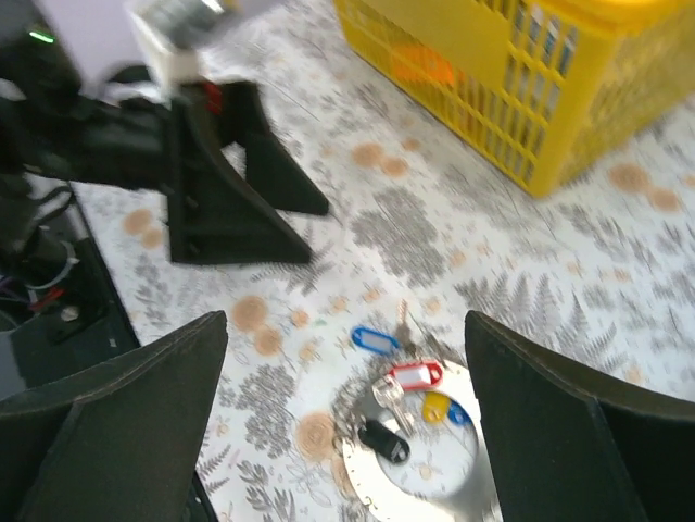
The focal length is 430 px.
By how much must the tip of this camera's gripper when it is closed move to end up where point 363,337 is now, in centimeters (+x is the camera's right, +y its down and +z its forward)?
(1.6, 5.0, 26.4)

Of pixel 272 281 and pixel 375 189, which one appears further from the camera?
pixel 375 189

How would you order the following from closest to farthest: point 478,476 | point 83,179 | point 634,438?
point 634,438 → point 83,179 → point 478,476

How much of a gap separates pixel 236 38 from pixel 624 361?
2.312 ft

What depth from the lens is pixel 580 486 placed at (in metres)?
0.075

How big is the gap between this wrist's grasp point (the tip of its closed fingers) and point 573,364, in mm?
75

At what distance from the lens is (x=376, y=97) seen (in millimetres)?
572

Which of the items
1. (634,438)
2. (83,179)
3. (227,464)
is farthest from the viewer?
(227,464)

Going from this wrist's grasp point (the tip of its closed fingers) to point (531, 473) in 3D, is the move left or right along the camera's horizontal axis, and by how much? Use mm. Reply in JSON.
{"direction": "right", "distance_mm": 43}

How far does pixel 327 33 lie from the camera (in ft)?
2.163

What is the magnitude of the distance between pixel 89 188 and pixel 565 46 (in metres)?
0.591

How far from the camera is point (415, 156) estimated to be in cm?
51.3

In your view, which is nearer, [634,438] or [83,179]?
[634,438]

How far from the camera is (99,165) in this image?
278mm

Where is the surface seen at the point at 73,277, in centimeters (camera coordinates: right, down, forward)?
(-32.9, 1.4, 50.7)

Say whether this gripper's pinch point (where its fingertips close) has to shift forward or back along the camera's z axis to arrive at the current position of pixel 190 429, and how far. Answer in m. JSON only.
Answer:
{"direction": "back", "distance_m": 0.034}

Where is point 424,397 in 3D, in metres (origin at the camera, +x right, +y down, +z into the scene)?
(0.068, 0.118, 0.382)

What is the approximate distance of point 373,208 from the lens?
1.600ft

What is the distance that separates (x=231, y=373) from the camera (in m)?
0.425

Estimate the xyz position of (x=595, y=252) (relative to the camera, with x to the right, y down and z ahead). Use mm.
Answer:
(243, -13, 416)

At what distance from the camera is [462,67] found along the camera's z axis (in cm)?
40.7

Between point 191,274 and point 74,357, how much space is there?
0.154 metres

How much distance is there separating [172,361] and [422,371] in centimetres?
30.1

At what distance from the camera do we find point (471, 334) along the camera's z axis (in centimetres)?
14.1

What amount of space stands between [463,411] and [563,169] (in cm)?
24.2

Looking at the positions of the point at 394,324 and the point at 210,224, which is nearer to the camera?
the point at 210,224

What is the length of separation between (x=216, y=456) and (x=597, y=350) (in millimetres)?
356
